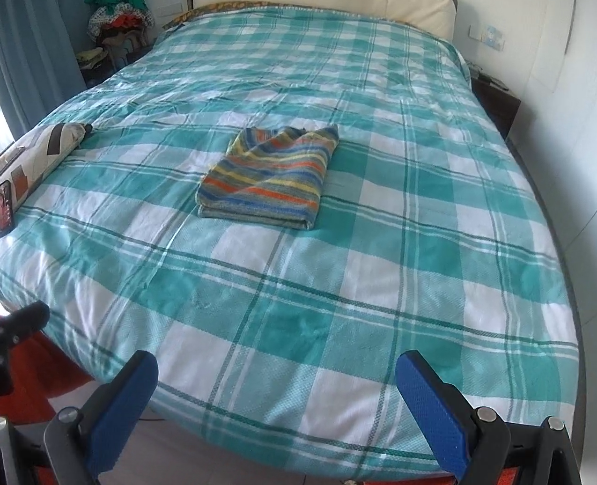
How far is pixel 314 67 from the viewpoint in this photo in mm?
964

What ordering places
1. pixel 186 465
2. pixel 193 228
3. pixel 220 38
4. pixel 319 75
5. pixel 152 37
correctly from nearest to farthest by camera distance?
pixel 193 228 → pixel 186 465 → pixel 319 75 → pixel 220 38 → pixel 152 37

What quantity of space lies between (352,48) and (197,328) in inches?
53.09

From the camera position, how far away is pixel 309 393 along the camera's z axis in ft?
0.889

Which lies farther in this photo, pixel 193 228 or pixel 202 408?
pixel 193 228

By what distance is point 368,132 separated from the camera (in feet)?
1.957

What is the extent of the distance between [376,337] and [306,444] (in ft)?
0.469

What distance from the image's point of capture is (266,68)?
950 mm

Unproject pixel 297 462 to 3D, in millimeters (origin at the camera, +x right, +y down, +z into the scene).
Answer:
(4, 229, 240)

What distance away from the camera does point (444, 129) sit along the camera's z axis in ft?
2.120

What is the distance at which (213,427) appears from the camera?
249mm

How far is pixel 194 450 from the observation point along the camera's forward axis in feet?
1.849

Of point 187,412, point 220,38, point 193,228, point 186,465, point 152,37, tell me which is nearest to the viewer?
point 187,412

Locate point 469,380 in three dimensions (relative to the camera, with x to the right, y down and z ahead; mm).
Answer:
(210, 158, 273)

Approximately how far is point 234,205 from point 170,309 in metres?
0.179

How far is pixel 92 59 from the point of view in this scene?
138.5 centimetres

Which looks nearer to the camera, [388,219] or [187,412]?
[187,412]

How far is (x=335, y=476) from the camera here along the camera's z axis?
9.30 inches

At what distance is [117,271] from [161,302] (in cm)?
10.0

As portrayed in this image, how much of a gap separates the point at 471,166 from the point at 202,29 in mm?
1594

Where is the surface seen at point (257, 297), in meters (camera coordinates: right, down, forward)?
(-0.049, 0.065, 0.341)

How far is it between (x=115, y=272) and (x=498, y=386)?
1.764 feet

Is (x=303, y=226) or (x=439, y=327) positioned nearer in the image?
(x=439, y=327)
